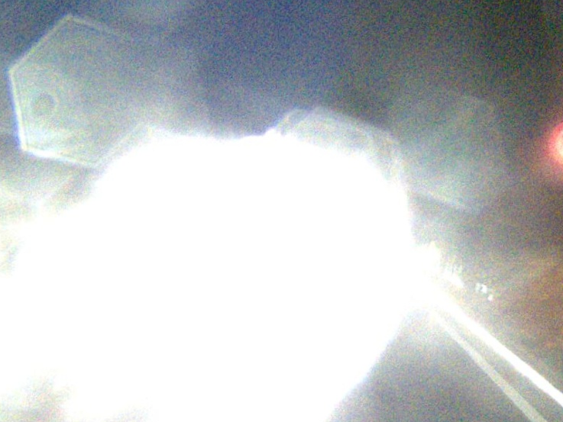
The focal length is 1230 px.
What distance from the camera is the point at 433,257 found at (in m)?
34.5

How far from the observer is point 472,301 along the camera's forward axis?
2202 centimetres

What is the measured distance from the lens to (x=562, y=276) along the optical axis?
66.3 feet

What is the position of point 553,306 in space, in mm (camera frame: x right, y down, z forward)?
(3992, 1339, 17870)

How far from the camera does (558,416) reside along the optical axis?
31.0ft

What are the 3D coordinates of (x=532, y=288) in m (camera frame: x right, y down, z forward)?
(4.23, 1.25, 20.55)

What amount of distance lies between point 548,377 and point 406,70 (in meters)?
36.3

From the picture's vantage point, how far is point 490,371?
12988mm

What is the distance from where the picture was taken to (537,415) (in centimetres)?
986

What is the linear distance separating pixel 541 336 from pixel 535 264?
5.70 m

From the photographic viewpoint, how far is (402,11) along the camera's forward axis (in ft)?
114

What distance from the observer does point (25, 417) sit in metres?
9.10

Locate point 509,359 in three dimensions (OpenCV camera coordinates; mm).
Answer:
(2558, 1579, 13639)

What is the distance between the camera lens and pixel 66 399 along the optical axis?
10195mm
